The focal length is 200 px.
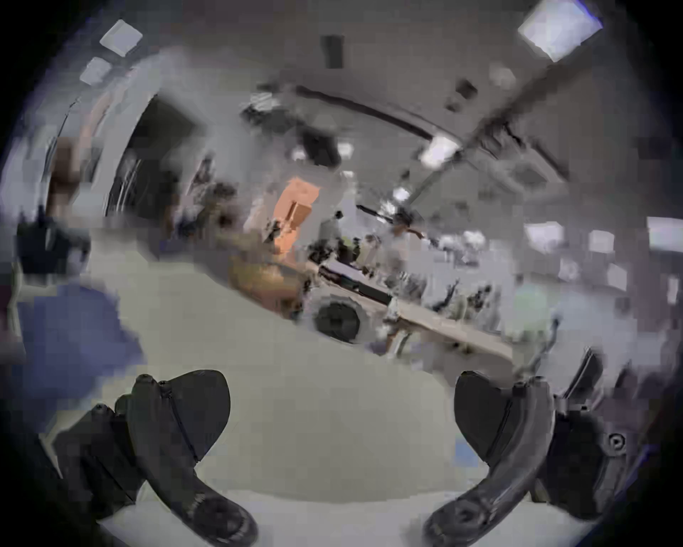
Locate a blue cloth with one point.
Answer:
(74,333)

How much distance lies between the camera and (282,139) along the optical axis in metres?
5.169

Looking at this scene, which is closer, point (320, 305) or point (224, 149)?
point (320, 305)

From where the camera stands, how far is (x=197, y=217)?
3.133 metres

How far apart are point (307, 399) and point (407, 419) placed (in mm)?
363

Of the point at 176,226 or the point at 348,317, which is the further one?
the point at 176,226

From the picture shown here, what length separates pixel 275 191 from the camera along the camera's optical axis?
6.198 metres

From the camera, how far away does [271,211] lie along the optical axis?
6272mm

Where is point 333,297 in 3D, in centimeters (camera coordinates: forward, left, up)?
(145.8, 5.5, -17.5)

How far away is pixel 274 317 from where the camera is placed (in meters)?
1.004

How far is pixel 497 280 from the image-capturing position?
16.900ft

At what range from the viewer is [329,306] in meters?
1.497

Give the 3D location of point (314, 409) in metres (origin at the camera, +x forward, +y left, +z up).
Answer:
(0.512, 0.081, -0.405)

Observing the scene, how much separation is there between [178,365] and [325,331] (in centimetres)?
118.2

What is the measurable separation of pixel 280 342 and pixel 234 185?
608.9 cm

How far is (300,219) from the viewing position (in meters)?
6.302

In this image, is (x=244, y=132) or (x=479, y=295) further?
(x=244, y=132)

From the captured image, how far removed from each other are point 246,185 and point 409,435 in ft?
21.893
